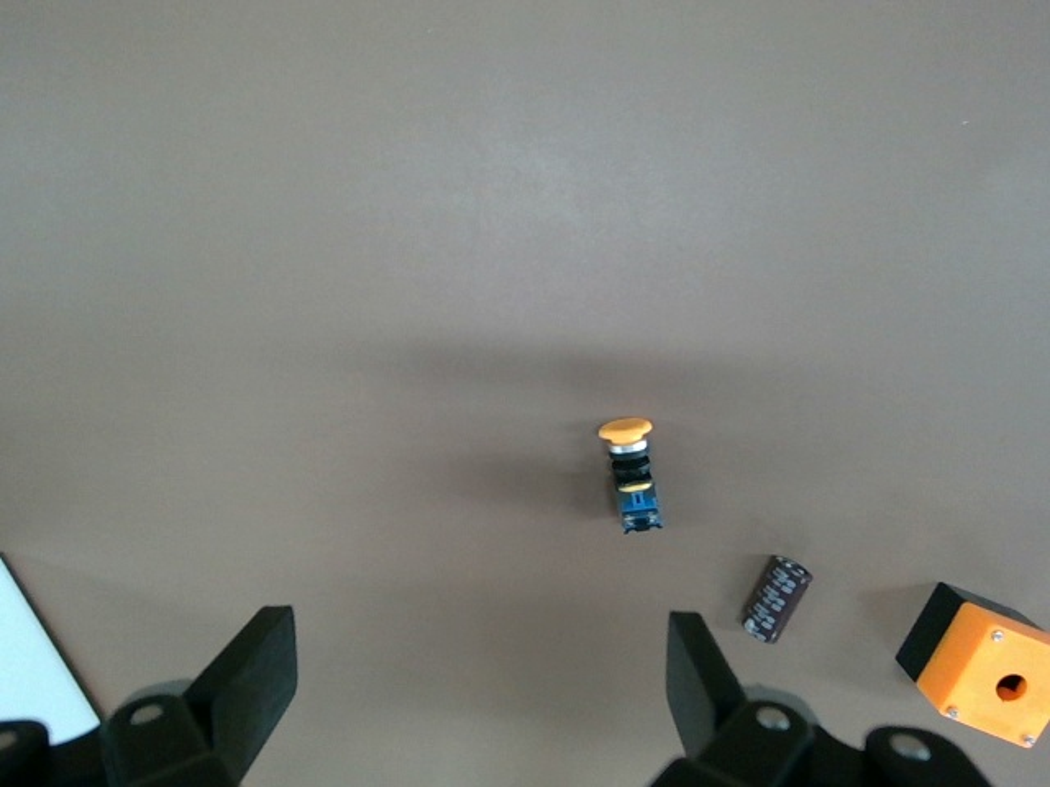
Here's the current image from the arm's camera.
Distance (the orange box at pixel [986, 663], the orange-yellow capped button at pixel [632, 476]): 0.278 meters
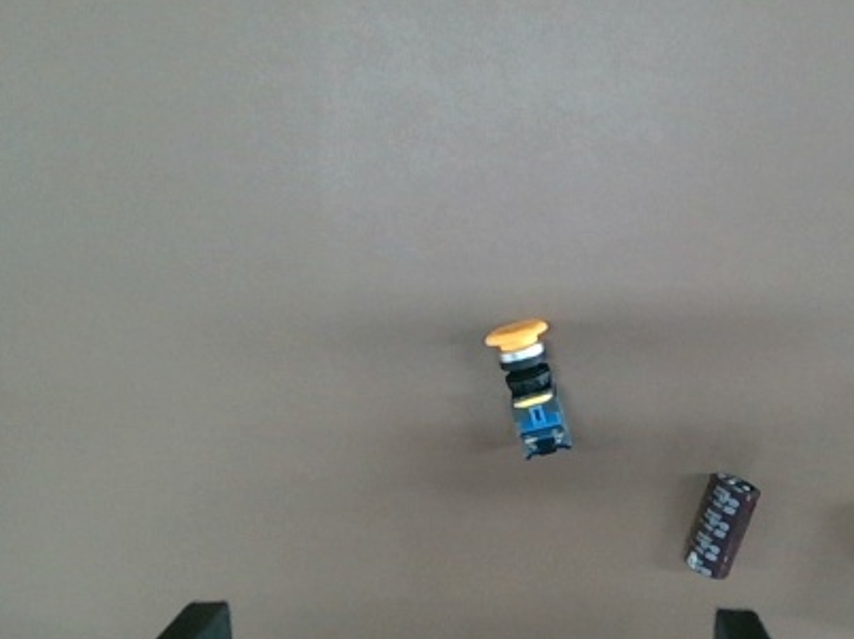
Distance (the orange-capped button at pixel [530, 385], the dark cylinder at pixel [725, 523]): 0.151 meters
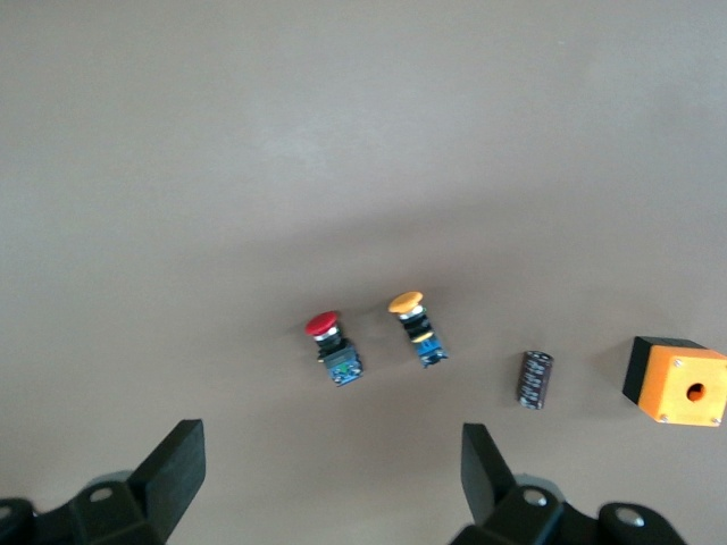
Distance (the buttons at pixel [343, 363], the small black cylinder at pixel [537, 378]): 0.220 meters
